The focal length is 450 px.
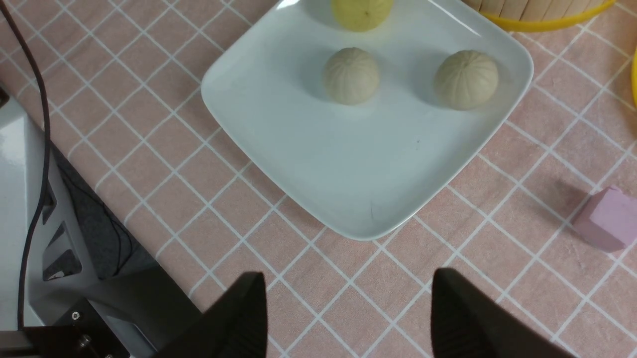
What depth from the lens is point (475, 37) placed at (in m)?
0.421

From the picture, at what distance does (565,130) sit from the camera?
39.4cm

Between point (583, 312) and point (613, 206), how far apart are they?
8.6cm

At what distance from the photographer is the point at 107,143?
45.2cm

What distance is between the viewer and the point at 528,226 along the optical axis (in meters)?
0.379

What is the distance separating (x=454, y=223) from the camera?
1.270 feet

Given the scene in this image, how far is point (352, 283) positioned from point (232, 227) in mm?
120

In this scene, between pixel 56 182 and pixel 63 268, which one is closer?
pixel 56 182

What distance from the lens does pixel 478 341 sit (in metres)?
0.084

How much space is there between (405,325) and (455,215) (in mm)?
102

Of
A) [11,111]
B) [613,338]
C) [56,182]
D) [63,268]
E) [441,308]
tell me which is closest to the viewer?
[441,308]

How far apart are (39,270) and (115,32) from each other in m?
0.294

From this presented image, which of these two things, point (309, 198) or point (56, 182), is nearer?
point (309, 198)

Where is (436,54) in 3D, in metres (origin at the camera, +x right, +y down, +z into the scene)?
(0.103, -0.125, 0.428)

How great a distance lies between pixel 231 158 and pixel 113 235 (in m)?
0.754

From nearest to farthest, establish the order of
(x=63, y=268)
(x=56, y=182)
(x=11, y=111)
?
(x=11, y=111), (x=56, y=182), (x=63, y=268)

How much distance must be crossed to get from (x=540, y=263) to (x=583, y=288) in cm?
3.6

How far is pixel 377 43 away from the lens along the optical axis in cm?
44.1

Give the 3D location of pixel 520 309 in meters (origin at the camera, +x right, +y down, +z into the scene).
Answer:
(0.153, 0.097, 0.362)

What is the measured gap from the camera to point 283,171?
1.364 feet

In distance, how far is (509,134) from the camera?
1.324ft

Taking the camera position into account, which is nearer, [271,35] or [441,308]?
[441,308]

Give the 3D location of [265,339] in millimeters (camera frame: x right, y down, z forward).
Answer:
(-16, 39, 116)
